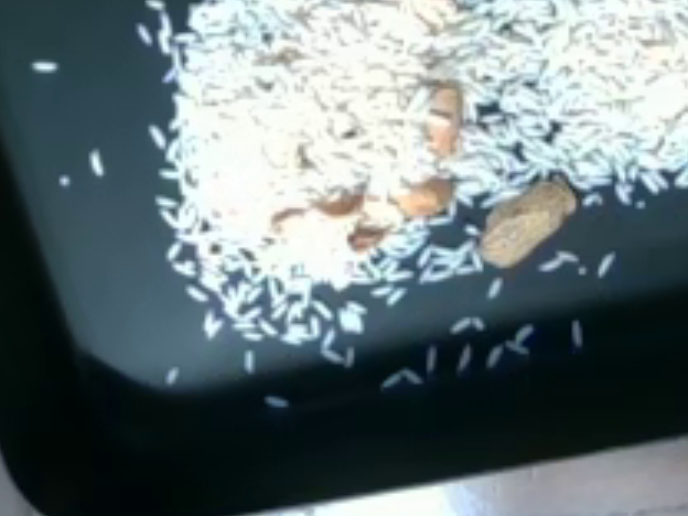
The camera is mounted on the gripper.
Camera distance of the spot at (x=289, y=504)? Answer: Looks like 276 mm.
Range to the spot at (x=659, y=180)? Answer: It's about 270 mm away.
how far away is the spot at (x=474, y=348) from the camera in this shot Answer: 290 mm or so.
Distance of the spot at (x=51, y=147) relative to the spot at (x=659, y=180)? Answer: It's about 159 mm.
